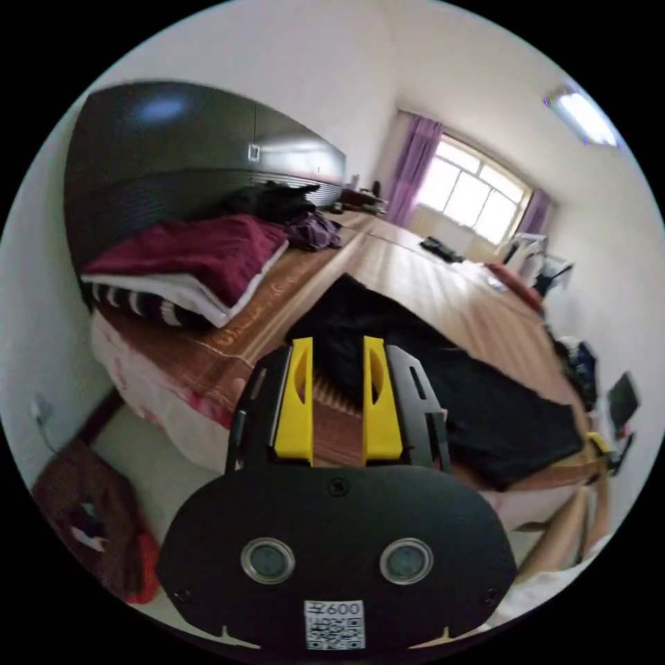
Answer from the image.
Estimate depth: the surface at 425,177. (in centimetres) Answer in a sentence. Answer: The surface at 425,177 lies at roughly 435.0 centimetres from the camera.
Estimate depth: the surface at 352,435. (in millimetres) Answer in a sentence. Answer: Measured from the camera, the surface at 352,435 is 405 millimetres away.
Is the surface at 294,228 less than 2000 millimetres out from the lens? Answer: Yes
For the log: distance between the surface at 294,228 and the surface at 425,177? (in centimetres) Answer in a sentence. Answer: In the real scene, the surface at 294,228 and the surface at 425,177 are separated by 610.2 centimetres, point to point.
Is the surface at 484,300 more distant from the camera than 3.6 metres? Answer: No
